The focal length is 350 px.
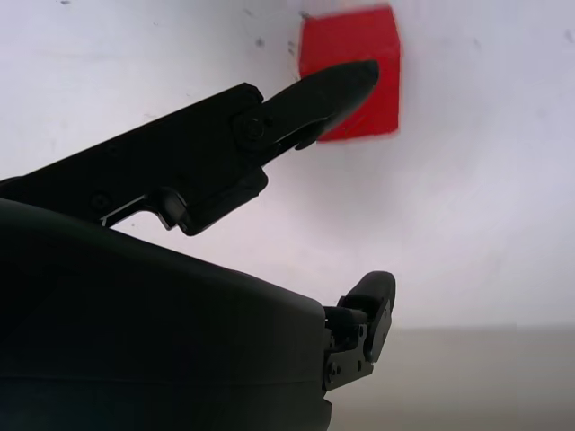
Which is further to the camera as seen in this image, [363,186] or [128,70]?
[363,186]

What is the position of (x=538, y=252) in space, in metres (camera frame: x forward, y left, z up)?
(0.392, -0.273, -0.041)

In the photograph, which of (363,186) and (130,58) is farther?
(363,186)

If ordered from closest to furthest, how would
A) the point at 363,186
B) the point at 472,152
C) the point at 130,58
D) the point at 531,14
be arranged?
the point at 531,14 → the point at 130,58 → the point at 472,152 → the point at 363,186

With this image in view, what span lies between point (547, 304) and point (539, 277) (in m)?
0.116

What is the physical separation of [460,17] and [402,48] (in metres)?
0.033

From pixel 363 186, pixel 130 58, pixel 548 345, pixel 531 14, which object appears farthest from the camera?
pixel 548 345

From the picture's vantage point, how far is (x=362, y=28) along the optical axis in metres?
0.180

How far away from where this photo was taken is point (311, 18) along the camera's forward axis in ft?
0.637

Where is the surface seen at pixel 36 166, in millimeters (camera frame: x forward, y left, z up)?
(306, 226, 44)

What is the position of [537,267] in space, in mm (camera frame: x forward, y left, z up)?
(420, -292, -61)

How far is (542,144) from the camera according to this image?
26.4 centimetres

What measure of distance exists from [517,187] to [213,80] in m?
0.266

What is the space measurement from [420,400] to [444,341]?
113 mm

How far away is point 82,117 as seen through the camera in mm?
259

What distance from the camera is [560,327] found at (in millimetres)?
587

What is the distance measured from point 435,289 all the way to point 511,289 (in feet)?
0.327

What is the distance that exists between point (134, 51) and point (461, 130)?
227mm

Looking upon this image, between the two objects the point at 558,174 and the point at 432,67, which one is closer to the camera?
the point at 432,67

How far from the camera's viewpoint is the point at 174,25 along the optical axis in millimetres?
200

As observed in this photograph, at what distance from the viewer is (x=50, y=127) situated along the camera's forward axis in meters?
0.270

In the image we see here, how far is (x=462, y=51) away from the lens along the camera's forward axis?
0.208 m

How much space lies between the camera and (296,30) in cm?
19.9
